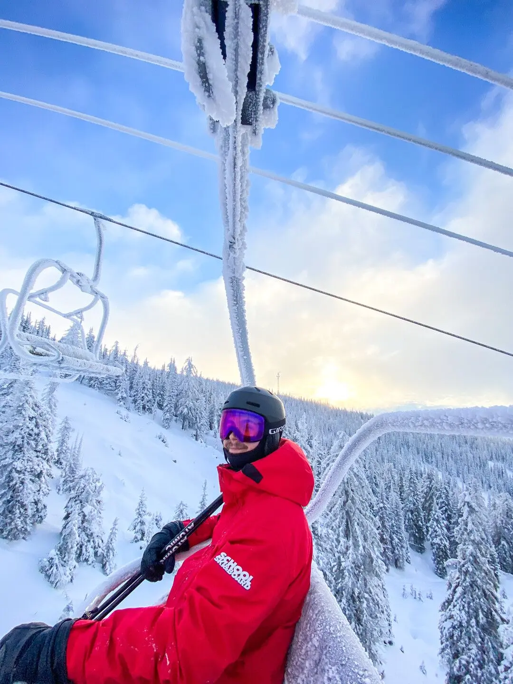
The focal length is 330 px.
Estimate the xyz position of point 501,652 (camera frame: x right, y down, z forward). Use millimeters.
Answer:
(11592, 14667, 15734)

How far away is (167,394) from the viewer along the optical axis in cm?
5934

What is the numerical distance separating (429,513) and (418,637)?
1776cm

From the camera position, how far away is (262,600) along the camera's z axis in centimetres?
139

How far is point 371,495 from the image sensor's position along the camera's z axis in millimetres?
19906

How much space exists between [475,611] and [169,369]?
56.1 metres

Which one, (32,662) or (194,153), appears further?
(194,153)

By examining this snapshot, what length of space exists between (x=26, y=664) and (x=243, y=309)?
177 centimetres

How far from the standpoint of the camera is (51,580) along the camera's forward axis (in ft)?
65.1

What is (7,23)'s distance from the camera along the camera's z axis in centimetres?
170

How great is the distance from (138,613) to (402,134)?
2.58m

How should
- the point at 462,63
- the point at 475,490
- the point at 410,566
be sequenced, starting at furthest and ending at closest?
1. the point at 410,566
2. the point at 475,490
3. the point at 462,63

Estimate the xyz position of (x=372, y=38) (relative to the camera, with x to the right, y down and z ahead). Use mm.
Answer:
(444, -1159, 1272)

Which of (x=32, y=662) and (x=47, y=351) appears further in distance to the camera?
(x=47, y=351)

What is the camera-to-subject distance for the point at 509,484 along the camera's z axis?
234ft

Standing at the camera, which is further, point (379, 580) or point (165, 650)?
point (379, 580)

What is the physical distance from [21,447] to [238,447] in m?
24.1

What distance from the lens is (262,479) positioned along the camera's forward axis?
176cm

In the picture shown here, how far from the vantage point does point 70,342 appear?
5.61 m

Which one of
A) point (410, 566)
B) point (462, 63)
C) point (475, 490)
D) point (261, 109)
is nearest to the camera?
point (261, 109)

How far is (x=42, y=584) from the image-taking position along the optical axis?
19734 mm

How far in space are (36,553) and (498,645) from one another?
26.2 meters

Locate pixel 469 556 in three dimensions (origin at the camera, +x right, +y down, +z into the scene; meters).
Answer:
(10.31, 10.40, 16.11)
